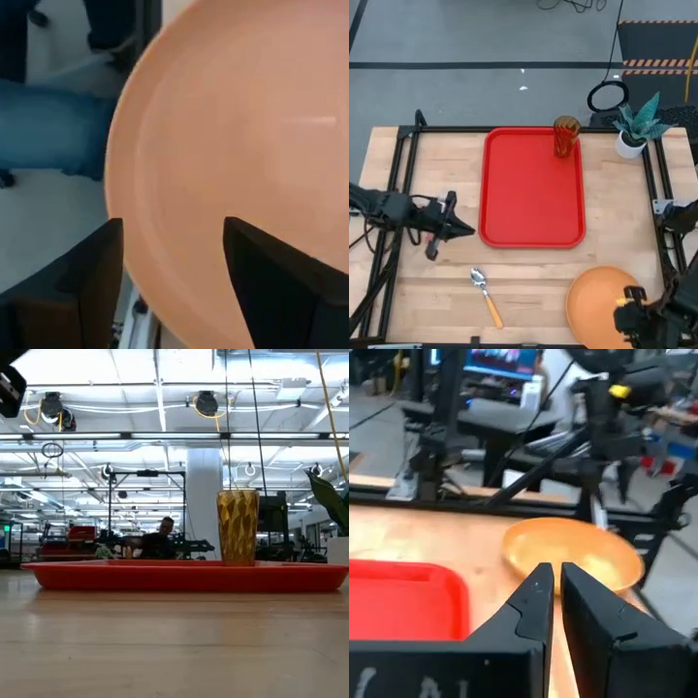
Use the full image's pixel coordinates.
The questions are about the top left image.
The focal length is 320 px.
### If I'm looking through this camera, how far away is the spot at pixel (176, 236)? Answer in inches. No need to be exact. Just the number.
8

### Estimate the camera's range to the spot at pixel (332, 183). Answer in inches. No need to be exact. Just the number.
8

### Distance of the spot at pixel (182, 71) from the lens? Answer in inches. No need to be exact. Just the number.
8

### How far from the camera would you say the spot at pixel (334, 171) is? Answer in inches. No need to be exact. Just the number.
8

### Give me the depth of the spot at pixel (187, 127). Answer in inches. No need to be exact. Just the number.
9

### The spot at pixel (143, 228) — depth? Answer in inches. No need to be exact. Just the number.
8

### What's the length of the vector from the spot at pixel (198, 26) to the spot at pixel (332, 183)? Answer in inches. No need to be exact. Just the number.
5

